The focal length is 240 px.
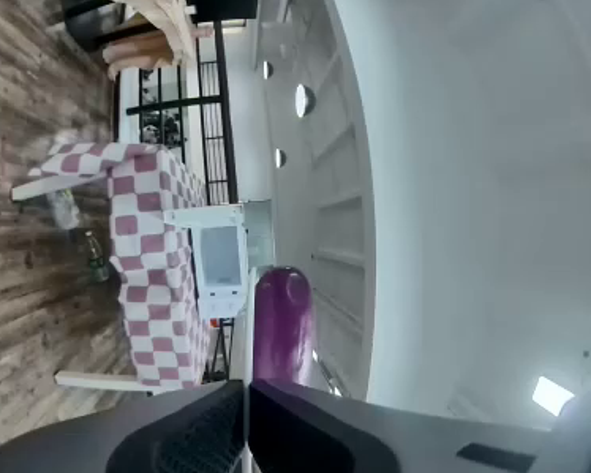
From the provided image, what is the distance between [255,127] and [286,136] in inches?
35.40

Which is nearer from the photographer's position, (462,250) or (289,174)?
(462,250)

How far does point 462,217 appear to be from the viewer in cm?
241.1

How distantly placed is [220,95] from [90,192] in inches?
53.50

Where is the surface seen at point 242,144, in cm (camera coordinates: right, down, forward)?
(-134.3, -248.3, 614.2)

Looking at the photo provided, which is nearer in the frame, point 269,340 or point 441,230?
point 269,340

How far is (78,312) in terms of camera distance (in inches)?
38.06

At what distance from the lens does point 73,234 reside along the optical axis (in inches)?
40.14

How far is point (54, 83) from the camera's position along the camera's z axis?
0.82 metres

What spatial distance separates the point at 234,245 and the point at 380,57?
96.08 inches

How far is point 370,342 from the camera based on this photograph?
88.14 inches

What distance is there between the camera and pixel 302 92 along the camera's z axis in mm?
3609

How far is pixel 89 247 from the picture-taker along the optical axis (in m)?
1.16

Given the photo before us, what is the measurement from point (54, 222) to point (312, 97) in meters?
3.85

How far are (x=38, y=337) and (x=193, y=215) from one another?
0.99 metres

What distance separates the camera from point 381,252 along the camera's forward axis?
7.149ft

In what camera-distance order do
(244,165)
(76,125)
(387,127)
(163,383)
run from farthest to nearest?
1. (244,165)
2. (387,127)
3. (76,125)
4. (163,383)

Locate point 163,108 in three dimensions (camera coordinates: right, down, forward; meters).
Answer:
(-1.087, -1.154, 1.760)

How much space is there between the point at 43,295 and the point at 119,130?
149.5cm

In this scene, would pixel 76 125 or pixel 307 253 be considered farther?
pixel 307 253

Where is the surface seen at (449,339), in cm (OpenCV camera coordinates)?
(176.4, 108.3, 239.9)

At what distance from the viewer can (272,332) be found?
140mm

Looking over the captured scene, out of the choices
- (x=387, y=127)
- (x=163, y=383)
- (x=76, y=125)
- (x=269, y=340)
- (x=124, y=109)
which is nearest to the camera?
(x=269, y=340)
